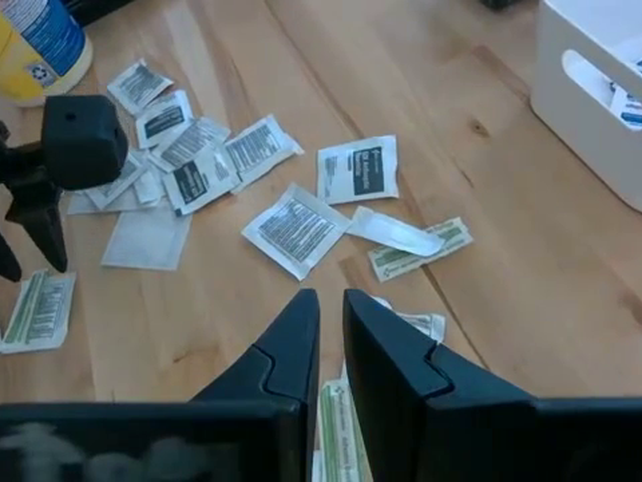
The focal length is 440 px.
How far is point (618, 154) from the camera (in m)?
0.231
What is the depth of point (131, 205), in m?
0.345
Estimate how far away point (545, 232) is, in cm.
25.3
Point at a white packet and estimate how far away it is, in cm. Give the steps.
Position in the image: (294, 232)
Endpoints: (271, 257), (319, 200)
Apparent span = √((319 - 271)² + (257 - 200)²) = 75 px
Actual span ≈ 5.2 cm
Depth = focal length · actual span / apparent span = 440 · 5.2 / 75 = 30.5 cm
